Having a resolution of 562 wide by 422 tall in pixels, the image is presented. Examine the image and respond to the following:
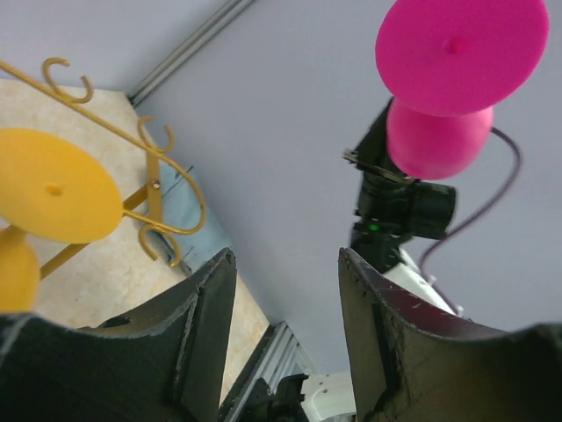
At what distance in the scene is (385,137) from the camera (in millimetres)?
334

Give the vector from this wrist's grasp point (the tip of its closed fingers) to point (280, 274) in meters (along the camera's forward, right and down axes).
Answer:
(0.757, -0.014, 0.147)

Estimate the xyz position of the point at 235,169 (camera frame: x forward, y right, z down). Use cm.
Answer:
(87.3, -12.6, -10.7)

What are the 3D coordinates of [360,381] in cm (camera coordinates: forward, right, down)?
(10.4, 2.3, 5.1)

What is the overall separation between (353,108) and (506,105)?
30.1cm

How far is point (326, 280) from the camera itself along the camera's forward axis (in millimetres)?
875

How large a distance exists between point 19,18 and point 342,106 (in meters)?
0.592

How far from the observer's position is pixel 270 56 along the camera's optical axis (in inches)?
31.14

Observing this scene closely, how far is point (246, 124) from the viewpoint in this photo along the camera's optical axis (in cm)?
84.1

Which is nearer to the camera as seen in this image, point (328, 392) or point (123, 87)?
point (328, 392)

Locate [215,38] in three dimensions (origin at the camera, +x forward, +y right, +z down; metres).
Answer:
(0.819, -0.168, -0.416)

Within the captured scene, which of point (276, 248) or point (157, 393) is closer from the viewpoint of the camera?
point (157, 393)

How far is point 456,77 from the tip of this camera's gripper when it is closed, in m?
0.119

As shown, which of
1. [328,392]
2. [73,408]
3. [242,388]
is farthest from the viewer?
[242,388]

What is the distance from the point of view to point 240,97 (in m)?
0.832

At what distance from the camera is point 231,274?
13.7 centimetres

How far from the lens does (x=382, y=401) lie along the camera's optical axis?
0.264 feet

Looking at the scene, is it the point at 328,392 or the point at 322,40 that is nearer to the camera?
the point at 328,392

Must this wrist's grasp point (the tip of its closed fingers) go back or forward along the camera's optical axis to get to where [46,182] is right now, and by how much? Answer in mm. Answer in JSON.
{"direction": "forward", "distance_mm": 32}

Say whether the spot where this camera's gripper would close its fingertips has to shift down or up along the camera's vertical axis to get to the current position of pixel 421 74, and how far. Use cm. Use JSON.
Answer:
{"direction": "up", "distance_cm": 8.8}

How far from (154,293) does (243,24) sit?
62.5 centimetres

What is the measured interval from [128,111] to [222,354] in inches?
33.93

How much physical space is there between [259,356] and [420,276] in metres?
0.495

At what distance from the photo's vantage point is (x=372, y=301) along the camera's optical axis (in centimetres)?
8.9

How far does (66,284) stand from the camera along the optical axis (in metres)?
0.508

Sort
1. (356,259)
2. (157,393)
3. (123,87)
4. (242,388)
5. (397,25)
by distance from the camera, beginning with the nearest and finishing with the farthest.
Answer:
(157,393) → (356,259) → (397,25) → (242,388) → (123,87)

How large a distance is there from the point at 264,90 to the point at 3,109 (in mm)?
501
